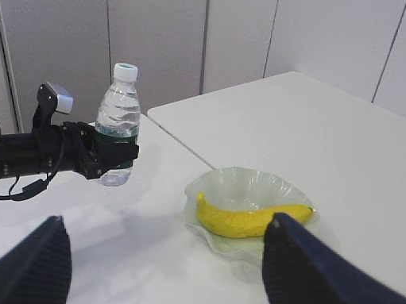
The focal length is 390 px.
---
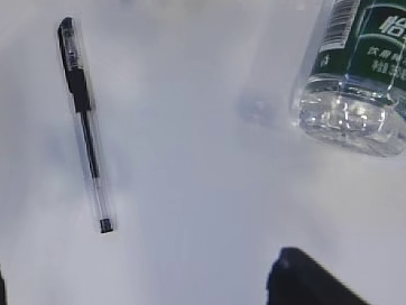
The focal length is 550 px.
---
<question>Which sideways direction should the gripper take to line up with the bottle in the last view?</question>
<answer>right</answer>
